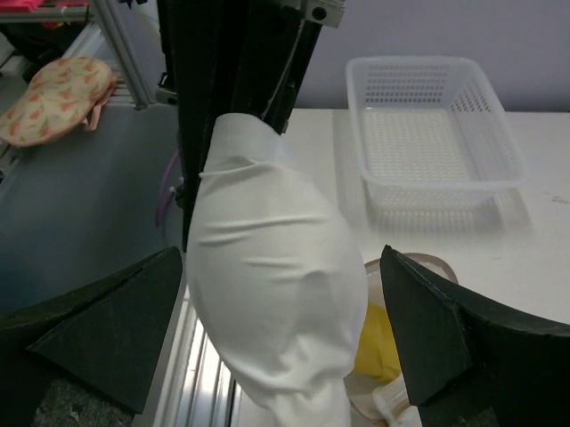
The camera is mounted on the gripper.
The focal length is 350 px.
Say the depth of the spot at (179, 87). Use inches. ~5.8 in
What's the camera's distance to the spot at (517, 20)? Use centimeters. ~65.8 cm
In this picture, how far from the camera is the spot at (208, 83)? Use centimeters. ~14.7 cm
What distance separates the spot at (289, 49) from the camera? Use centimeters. ~14.1 cm
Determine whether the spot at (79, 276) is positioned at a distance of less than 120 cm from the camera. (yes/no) Yes
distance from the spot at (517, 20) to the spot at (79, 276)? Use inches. ~35.7 in
